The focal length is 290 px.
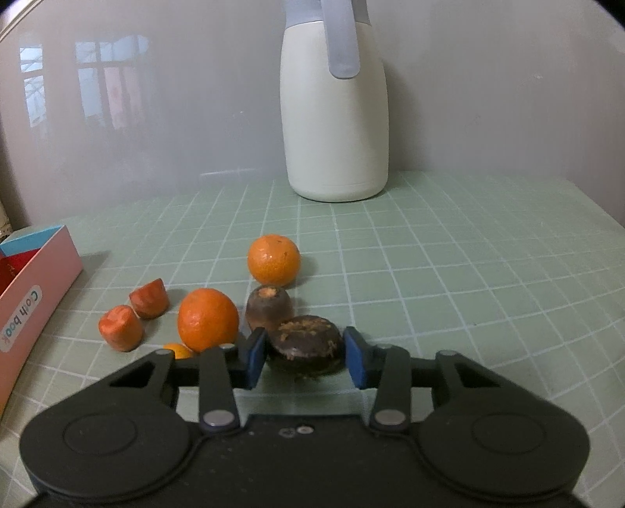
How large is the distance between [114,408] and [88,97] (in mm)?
553

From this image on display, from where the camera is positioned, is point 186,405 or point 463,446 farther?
point 186,405

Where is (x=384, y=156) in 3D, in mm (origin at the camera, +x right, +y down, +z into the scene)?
(91, -127, 312)

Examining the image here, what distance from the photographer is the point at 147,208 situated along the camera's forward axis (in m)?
0.380

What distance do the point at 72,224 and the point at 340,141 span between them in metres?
0.466

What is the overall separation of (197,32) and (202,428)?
0.470 metres

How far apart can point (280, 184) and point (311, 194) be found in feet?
0.279

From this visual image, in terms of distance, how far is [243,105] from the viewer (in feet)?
1.208

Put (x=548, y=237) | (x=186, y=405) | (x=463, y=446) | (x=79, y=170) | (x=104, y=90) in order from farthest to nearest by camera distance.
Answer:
(x=79, y=170) > (x=104, y=90) > (x=548, y=237) > (x=186, y=405) > (x=463, y=446)

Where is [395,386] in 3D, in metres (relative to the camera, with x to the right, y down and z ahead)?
(0.024, 0.032, 0.070)

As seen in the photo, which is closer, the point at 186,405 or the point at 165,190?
the point at 186,405

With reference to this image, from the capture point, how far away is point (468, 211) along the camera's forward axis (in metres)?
0.292

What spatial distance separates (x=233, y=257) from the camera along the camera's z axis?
0.824 ft

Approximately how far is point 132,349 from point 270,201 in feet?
0.773

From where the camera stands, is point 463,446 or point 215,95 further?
point 215,95

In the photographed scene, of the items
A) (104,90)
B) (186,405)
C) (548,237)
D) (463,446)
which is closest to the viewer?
(463,446)

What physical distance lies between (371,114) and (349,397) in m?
0.265

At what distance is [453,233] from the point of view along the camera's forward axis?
0.833ft

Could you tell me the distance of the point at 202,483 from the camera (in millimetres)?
37

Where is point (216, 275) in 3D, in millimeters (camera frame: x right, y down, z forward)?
(-73, 7, 231)

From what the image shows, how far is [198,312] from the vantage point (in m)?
0.151

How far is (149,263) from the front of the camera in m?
0.256

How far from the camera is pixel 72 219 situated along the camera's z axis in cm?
40.9
